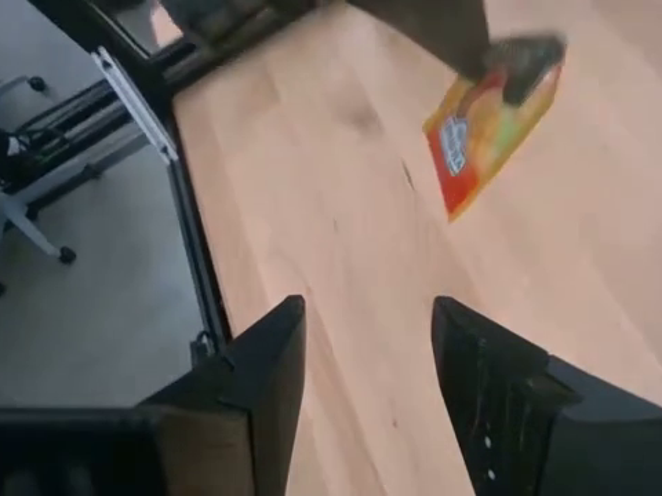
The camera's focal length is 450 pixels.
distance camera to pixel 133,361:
152.9 cm
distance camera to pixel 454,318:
9.3 cm
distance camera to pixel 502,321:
37.7 cm
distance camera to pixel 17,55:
241.9 cm
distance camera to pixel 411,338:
39.8 cm
